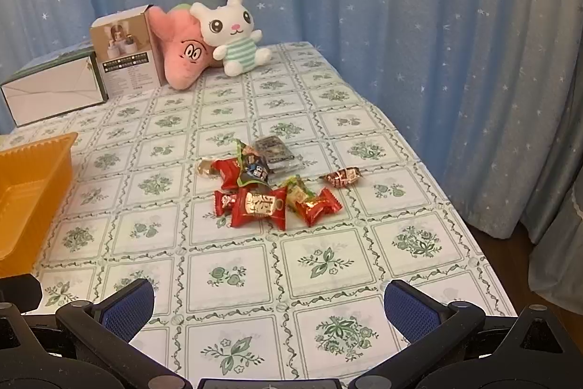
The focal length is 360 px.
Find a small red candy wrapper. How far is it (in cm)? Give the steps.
Pixel: (250, 206)
Endpoints: (233, 206), (285, 208)
Span in pixels = sqrt((285 - 233)^2 + (208 - 206)^2) = 52 px
Real span ≈ 6.1 cm
Depth = focal length * real span / span in pixels = 360 * 6.1 / 52 = 42.2 cm
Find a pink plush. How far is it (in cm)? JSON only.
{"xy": [187, 55], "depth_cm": 72.3}
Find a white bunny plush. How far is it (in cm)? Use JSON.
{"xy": [227, 27], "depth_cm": 68.1}
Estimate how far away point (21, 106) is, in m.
0.703
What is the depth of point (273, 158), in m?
0.468
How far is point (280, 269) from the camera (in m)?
0.358
